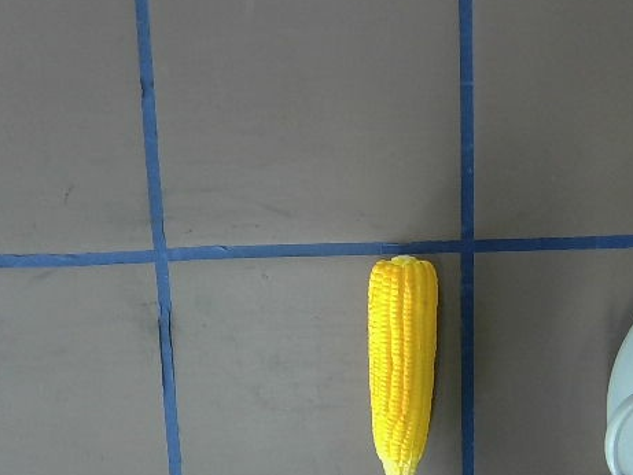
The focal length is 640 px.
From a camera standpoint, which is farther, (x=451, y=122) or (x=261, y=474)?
(x=261, y=474)

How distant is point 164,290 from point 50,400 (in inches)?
5.33

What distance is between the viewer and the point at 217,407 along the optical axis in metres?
0.514

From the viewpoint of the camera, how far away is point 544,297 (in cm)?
47.9

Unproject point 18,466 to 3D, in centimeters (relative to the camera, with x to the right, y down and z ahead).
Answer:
(-24.9, 19.2, 53.6)

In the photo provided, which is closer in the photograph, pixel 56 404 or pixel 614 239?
pixel 614 239

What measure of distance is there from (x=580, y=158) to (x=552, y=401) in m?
0.189

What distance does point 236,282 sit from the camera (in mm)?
502

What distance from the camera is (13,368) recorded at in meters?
0.528

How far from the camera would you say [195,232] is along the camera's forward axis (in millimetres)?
502

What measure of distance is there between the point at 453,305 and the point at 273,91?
0.214 m

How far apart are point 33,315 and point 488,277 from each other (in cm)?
36.3

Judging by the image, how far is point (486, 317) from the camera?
0.486m

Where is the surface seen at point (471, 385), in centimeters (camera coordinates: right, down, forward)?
(12.3, 11.7, 49.2)

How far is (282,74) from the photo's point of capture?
48.3cm

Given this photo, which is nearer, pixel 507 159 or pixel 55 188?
pixel 507 159

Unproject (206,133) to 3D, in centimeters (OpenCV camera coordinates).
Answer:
(-8.3, -7.9, 49.3)

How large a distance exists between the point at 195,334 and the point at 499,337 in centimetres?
24.0

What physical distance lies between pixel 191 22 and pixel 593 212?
0.333 metres

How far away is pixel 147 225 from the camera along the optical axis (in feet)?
1.657

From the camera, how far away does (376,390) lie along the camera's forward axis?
1.512ft
